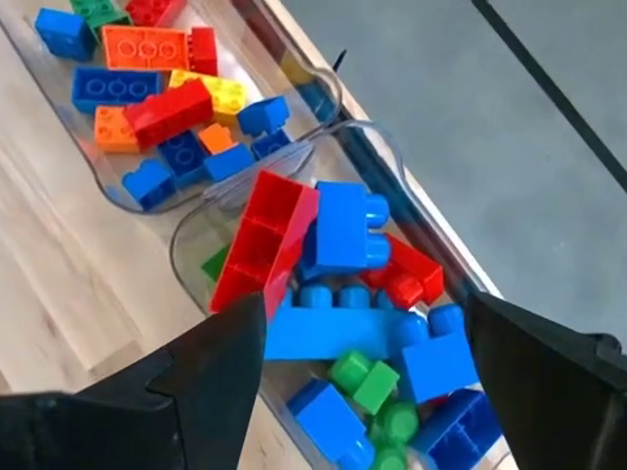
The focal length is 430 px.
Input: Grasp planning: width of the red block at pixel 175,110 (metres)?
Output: about 0.032 metres
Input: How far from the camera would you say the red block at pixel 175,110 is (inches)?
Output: about 12.5 inches
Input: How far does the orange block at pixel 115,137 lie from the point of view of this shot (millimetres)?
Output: about 338 millimetres
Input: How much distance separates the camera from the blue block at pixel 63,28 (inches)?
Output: about 13.3 inches
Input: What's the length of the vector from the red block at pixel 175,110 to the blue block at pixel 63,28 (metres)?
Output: about 0.124 metres
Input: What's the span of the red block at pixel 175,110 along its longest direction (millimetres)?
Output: about 62 millimetres
